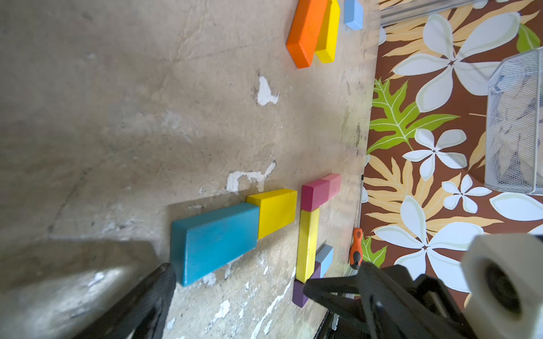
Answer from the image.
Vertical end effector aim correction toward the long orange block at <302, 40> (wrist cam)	up
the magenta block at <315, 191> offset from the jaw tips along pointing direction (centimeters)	13.3
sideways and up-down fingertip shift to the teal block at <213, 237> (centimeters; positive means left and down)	[+3.2, -0.4]
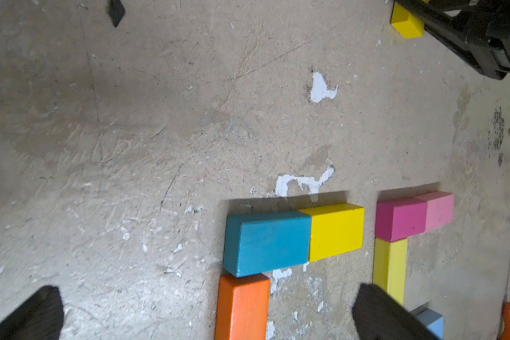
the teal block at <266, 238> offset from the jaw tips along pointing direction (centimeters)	7.4
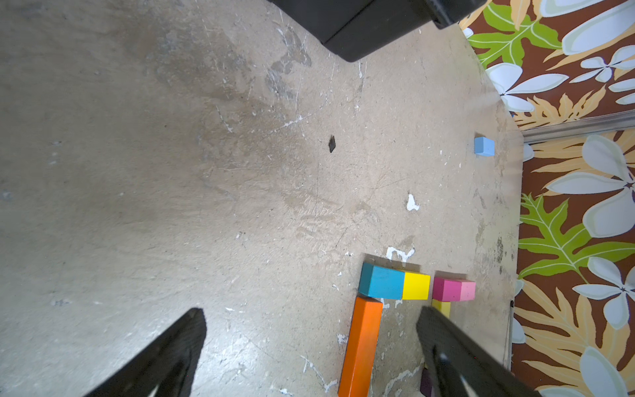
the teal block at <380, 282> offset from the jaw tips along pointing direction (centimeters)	11.0
